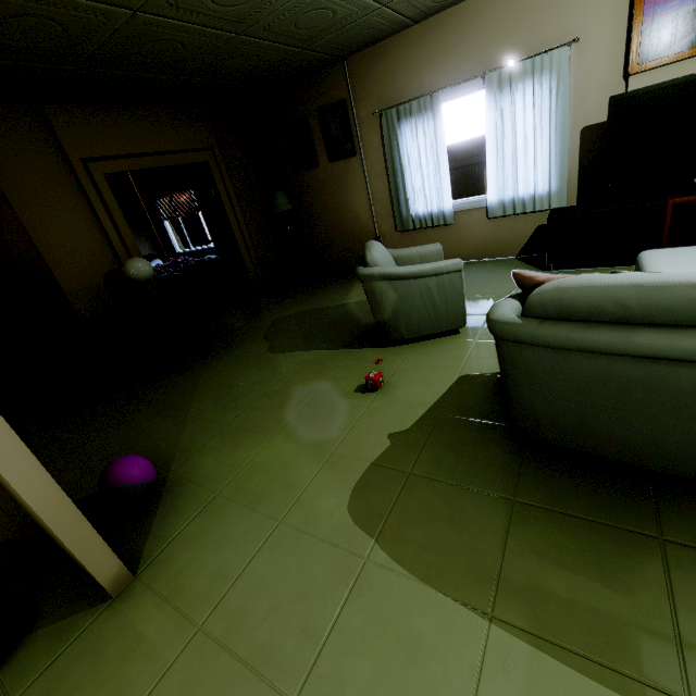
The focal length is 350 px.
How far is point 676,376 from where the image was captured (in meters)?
1.20

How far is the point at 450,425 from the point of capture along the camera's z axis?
81.9 inches

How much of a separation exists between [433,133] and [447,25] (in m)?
1.02

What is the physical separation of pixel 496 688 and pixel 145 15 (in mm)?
4202

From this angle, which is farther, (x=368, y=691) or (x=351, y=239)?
(x=351, y=239)

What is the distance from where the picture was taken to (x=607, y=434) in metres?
1.48

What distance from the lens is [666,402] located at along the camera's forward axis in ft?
4.16

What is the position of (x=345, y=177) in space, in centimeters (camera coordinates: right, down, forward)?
(-4, -261, 533)

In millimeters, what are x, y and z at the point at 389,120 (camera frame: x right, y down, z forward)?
(551, -3000, 4582)

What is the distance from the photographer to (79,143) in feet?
12.3

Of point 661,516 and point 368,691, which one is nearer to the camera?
point 368,691

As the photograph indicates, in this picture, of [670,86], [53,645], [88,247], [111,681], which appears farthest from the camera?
[88,247]

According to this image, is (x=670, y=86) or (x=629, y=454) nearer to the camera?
(x=629, y=454)

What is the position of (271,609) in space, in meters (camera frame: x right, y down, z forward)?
(-0.31, 1.04, 1.39)

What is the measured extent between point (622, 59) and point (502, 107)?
3.50 feet

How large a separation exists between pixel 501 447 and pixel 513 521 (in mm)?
437

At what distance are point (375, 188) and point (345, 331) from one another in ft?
8.68

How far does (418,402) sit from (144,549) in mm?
1755

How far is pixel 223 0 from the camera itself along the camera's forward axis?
102 inches

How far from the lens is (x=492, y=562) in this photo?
4.43 ft

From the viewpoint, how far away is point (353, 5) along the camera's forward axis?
3.19m

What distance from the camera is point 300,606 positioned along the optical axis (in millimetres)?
1373

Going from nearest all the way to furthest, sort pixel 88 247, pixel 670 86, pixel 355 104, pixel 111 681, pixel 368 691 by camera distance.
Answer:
pixel 368 691
pixel 111 681
pixel 670 86
pixel 88 247
pixel 355 104
